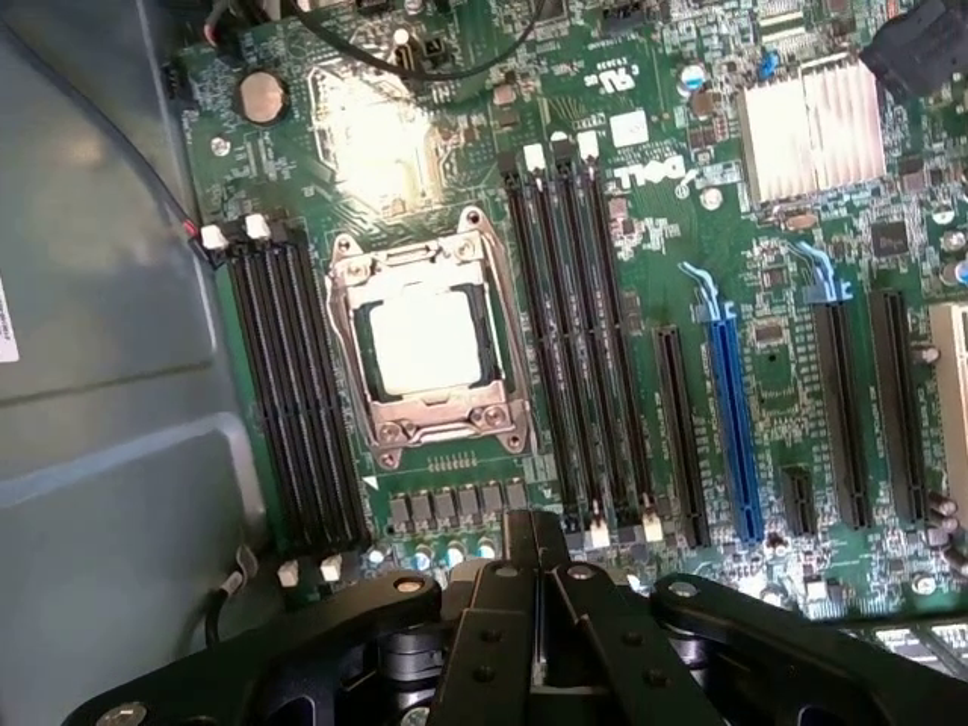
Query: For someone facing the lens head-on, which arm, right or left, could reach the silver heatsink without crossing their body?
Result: left
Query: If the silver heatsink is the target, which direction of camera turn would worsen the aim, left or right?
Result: left
